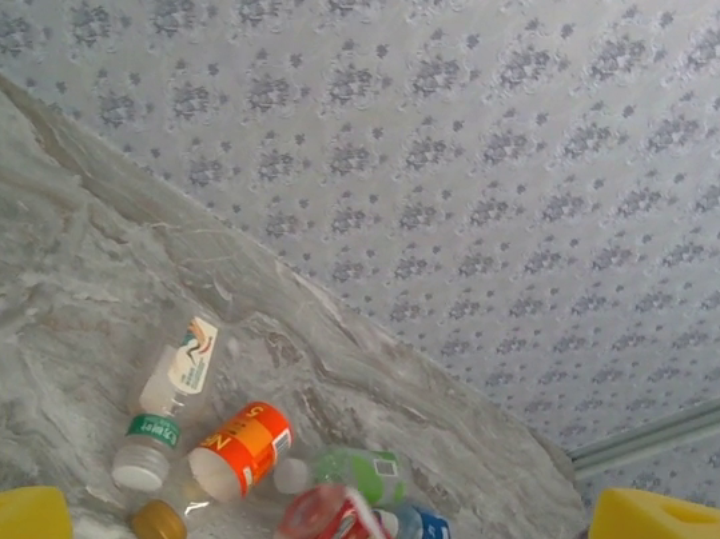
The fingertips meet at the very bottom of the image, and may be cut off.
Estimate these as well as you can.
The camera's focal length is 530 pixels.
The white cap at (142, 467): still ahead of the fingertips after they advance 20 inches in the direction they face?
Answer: no
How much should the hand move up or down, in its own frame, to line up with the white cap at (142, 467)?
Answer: It's 7.6 inches down.
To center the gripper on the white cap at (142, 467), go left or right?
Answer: Left, that's it.
